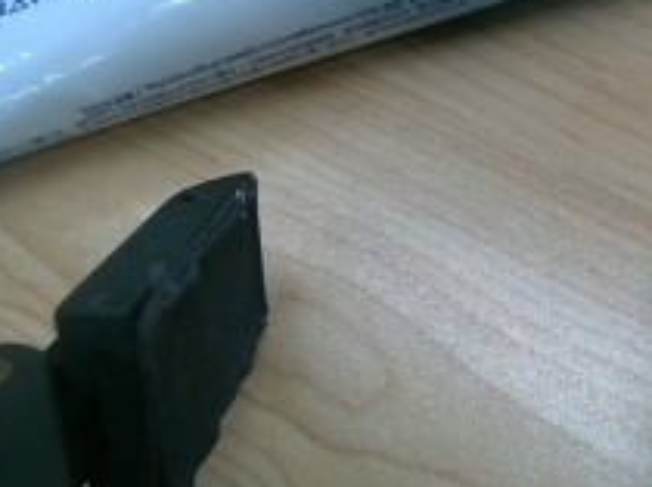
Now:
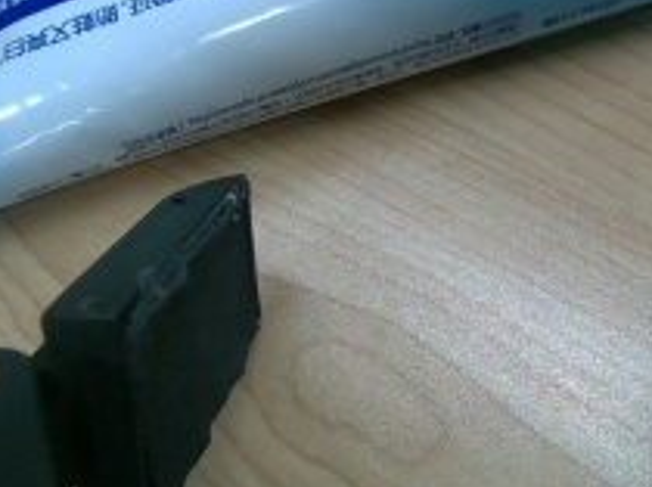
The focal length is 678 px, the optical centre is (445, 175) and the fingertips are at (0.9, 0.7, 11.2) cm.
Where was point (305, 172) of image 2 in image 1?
[263, 138]
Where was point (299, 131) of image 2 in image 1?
[256, 100]
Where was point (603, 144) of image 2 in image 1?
[550, 107]
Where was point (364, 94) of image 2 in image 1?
[319, 63]
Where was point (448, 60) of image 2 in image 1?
[399, 29]
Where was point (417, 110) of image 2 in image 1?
[370, 78]
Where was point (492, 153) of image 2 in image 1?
[443, 118]
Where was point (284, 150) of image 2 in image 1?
[241, 118]
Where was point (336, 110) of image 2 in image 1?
[291, 79]
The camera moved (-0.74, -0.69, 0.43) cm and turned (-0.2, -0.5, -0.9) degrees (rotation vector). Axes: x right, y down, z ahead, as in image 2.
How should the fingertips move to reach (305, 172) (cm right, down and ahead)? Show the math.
Same point in image 1: (263, 138)
Lens distortion: small
With the camera's turn undone = (263, 138) rotated by (0.2, 0.5, 0.9) degrees = (270, 133)
Shift in y = 133 - 172 = -39 px
Pixels from centre = 133 - 175 = -42 px
Depth = (focal length × move down - pixels from centre × move ahead) / shift = (678 × (-0.69) - (-42) × 0.43) / (-39) = (-467.82 - (-18.06)) / (-39) = -449.76 / (-39) = 11.5 cm
Right of the camera = (x - centre x) × depth / focal length = (305 - 445) × 11.5 / 678 = -2.4 cm
Down from the camera = (y - centre y) × depth / focal length = (172 - 175) × 11.5 / 678 = -0.1 cm
From the fingertips = (right, down, depth) - fingertips = (-2.4, -0.1, 11.5) - (0.9, 0.7, 11.2) = (-3.3, -0.8, 0.3) cm
Would the fingertips close on that exact spot? maybe
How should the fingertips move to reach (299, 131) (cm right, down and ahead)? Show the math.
Same point in image 1: (256, 100)
Lens distortion: small
With the camera's turn undone = (256, 100) rotated by (0.2, 0.5, 0.9) degrees = (264, 95)
Shift in y = 95 - 131 = -36 px
Pixels from centre = 95 - 175 = -80 px
Depth = (focal length × move down - pixels from centre × move ahead) / shift = (678 × (-0.69) - (-80) × 0.43) / (-36) = (-467.82 - (-34.4)) / (-36) = -433.42 / (-36) = 12.0 cm
Right of the camera = (x - centre x) × depth / focal length = (299 - 445) × 12.0 / 678 = -2.6 cm
Down from the camera = (y - centre y) × depth / focal length = (131 - 175) × 12.0 / 678 = -0.8 cm
From the fingertips = (right, down, depth) - fingertips = (-2.6, -0.8, 12.0) - (0.9, 0.7, 11.2) = (-3.5, -1.5, 0.8) cm
Would the fingertips close on that exact spot? maybe
